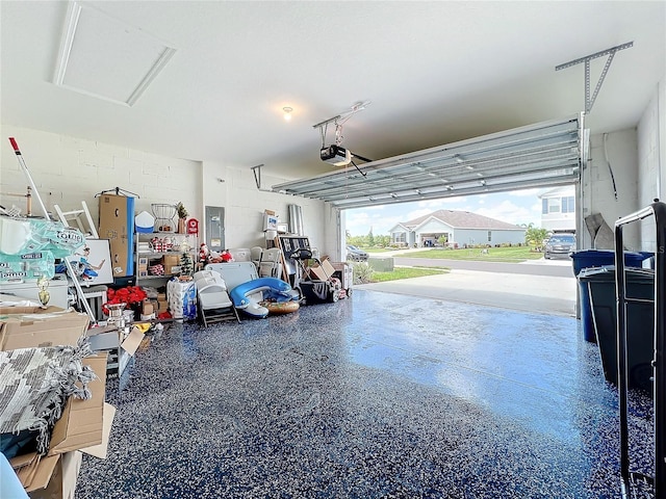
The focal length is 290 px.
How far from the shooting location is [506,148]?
3.79 metres

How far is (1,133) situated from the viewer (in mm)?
4012

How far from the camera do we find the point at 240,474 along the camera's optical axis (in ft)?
5.03

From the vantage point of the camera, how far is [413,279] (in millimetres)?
9734

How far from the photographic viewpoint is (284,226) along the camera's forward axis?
7.45 meters

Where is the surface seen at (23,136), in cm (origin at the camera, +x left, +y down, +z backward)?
(442, -161, -414)

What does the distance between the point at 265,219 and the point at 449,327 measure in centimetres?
466

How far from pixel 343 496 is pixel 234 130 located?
14.5 ft

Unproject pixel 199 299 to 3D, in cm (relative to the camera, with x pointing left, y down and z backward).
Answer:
(218, 82, -472)

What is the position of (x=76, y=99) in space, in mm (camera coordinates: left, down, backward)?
(2938, -1722, -3320)

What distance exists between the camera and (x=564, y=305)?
5.54 meters

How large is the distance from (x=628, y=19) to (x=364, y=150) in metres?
3.54

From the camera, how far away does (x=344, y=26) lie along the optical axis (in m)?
2.21

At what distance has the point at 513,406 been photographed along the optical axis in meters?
2.15

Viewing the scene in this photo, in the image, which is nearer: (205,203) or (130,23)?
(130,23)

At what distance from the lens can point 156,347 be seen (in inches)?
137

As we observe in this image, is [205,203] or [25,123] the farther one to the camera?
[205,203]

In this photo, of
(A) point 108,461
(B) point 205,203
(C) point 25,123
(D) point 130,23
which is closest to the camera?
(A) point 108,461

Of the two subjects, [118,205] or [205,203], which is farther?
[205,203]

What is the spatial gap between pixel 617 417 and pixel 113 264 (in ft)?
19.9

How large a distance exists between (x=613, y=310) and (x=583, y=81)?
235 cm

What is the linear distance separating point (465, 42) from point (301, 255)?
16.2ft

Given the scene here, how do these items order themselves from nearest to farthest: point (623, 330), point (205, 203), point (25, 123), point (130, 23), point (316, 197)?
point (623, 330)
point (130, 23)
point (25, 123)
point (205, 203)
point (316, 197)
